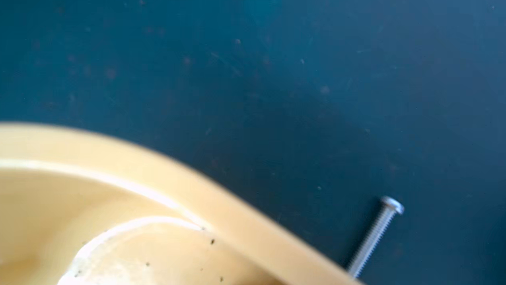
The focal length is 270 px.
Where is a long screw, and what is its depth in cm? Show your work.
Pixel: (377, 234)
Opposite edges: (347, 269), (395, 200)
Apparent span = √((395 − 347)² + (269 − 200)²) = 84 px
Actual span ≈ 3.4 cm
Depth = focal length × actual span / apparent span = 270 × 3.4 / 84 = 10.9 cm
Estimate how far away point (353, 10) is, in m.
0.117
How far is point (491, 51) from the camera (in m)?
0.126
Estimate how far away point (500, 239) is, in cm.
12.1
